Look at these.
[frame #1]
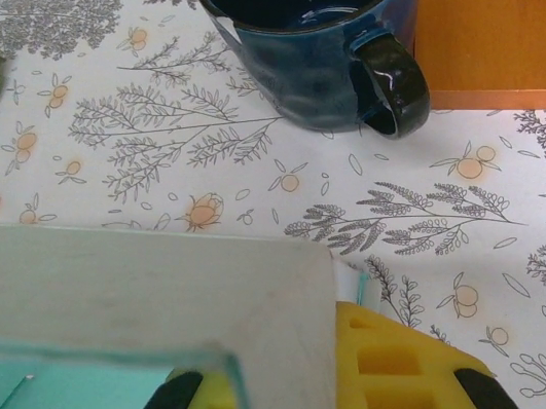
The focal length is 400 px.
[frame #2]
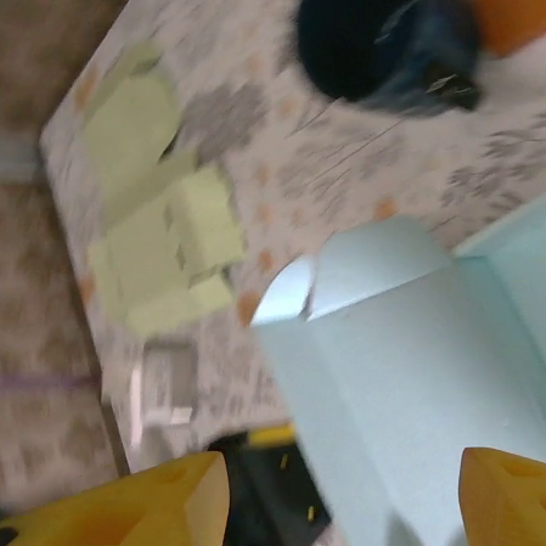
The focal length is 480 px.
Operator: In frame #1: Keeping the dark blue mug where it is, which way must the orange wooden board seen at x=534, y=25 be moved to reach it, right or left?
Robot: Left
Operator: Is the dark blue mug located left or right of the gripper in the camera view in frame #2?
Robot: Right
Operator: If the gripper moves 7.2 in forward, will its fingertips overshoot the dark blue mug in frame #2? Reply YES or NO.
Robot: NO
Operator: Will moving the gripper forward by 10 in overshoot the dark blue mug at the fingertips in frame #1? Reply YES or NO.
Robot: YES
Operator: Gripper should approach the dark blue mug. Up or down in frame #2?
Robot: Up
